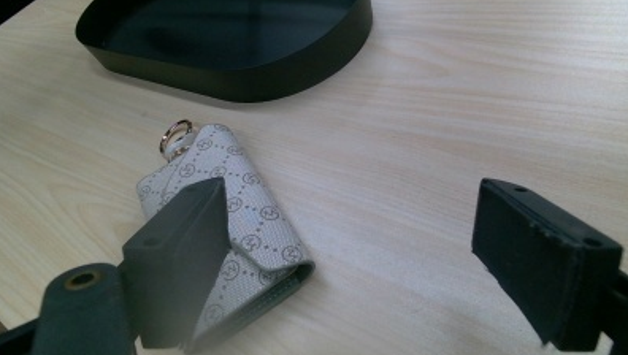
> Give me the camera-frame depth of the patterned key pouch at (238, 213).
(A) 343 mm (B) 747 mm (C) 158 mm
(C) 158 mm
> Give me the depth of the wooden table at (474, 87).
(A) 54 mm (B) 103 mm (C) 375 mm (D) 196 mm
(D) 196 mm
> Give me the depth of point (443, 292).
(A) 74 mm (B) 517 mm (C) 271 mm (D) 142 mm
(D) 142 mm
